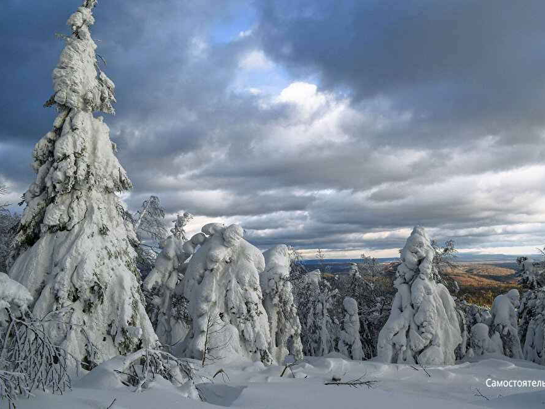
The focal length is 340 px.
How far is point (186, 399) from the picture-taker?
13.3 feet

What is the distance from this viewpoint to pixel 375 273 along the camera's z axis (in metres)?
23.3

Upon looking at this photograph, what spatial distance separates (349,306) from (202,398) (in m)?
15.2

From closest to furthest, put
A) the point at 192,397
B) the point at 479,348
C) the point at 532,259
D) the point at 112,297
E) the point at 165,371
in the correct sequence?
the point at 192,397, the point at 165,371, the point at 112,297, the point at 479,348, the point at 532,259

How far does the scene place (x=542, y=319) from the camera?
679 inches

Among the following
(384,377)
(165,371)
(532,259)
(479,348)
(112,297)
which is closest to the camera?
(165,371)

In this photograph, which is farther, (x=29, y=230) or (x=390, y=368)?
(x=390, y=368)

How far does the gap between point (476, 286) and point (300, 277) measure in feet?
120

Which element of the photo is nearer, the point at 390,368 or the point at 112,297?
the point at 112,297

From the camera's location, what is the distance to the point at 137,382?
4923 millimetres

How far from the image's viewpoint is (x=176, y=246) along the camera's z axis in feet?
44.8

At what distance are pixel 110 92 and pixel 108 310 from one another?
18.4 feet

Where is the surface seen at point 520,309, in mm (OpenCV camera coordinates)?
(15323, 6522, 20378)

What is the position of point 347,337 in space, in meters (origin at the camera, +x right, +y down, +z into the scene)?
(4.30, 7.63, 19.31)

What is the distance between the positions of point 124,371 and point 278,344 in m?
10.1

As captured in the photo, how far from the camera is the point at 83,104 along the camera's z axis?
8.85 metres

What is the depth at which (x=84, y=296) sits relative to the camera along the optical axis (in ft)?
24.6

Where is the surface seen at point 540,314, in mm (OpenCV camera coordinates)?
(14249, 5854, 17422)

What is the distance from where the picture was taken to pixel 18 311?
3772 mm

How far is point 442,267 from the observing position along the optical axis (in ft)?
61.8

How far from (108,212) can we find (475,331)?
58.6ft

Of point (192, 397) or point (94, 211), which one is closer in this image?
point (192, 397)

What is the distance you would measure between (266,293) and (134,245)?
5.40 m
